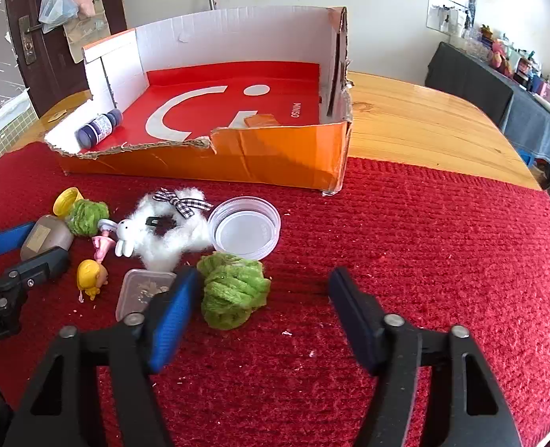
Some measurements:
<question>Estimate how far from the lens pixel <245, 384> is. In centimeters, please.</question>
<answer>9.4 cm.</answer>
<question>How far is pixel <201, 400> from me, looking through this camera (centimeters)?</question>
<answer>8.7 cm.</answer>
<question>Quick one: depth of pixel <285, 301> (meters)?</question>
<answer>0.120 m.</answer>
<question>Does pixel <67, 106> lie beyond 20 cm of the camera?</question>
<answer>Yep.</answer>
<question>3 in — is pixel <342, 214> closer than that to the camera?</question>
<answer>Nope.</answer>
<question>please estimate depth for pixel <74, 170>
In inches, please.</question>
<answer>7.1 in.</answer>
